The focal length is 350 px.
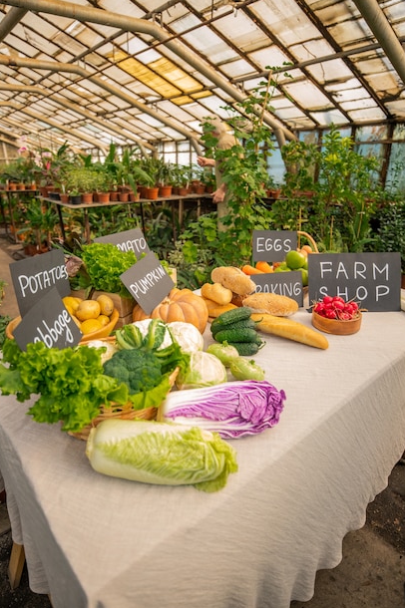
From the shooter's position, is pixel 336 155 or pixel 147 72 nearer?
pixel 336 155

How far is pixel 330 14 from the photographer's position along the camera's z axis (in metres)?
4.59

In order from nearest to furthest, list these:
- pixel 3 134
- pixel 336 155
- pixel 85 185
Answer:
pixel 336 155 < pixel 85 185 < pixel 3 134

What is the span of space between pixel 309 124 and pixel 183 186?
151 inches

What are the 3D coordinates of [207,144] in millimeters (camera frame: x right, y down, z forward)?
(46, -1340, 2920)

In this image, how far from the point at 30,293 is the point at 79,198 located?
3624 millimetres

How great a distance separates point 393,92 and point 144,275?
6394 mm

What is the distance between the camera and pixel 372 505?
1681 millimetres

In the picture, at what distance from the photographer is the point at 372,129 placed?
670 centimetres

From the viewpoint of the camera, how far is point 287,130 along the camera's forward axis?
8.13 metres

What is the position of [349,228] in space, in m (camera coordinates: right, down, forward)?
(1.92, -0.98, 4.57)

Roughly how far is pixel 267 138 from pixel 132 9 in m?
4.88

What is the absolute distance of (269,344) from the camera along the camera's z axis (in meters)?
1.38

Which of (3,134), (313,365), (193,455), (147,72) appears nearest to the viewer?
(193,455)

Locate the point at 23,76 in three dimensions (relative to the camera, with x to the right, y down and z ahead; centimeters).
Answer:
(-551, -701, 1070)

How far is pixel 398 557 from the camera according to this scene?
4.80 feet

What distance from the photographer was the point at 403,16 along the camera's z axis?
4.25m

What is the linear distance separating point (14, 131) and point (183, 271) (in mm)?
21259

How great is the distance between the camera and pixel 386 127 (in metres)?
6.47

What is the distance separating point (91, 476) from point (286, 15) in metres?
6.12

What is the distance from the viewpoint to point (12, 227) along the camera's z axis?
8127 mm

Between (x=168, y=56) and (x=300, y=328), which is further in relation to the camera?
(x=168, y=56)
